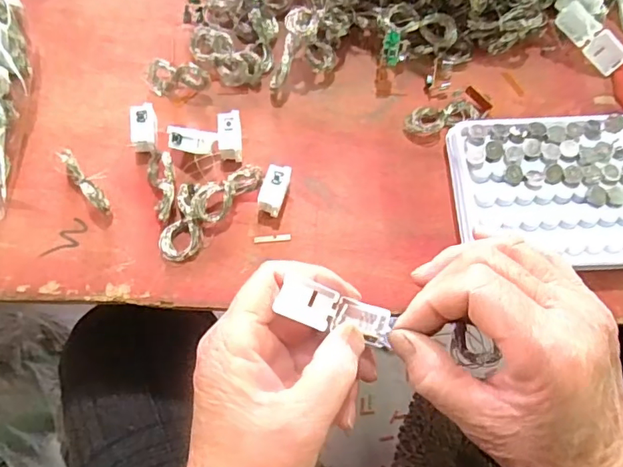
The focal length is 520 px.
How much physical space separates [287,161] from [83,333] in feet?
0.751

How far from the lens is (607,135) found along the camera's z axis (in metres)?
0.317

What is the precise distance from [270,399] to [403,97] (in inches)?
8.88

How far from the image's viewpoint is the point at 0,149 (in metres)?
0.317

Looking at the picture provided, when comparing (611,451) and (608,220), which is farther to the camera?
(608,220)

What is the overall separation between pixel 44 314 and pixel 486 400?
1.988 feet

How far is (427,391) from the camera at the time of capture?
0.222 meters

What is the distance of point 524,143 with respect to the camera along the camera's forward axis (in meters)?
0.313

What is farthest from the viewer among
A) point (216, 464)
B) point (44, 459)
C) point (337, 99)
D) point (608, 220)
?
point (44, 459)

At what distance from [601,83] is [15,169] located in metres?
0.393

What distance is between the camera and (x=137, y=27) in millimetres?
367

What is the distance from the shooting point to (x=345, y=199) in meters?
0.324

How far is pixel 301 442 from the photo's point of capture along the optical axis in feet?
0.655

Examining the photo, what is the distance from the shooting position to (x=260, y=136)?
338mm

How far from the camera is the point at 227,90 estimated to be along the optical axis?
1.144 feet

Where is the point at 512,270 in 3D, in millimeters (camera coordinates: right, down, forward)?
(85, 16, 221)

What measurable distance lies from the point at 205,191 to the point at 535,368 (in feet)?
0.652

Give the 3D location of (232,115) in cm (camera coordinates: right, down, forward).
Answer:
(-4.9, -7.3, 32.2)

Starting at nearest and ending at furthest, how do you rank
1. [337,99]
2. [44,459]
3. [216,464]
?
[216,464] < [337,99] < [44,459]

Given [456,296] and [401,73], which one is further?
[401,73]

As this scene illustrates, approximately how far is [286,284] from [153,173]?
0.138m

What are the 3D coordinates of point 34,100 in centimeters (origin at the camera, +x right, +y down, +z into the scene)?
(-18.3, -8.8, 34.3)

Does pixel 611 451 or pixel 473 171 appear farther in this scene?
pixel 473 171
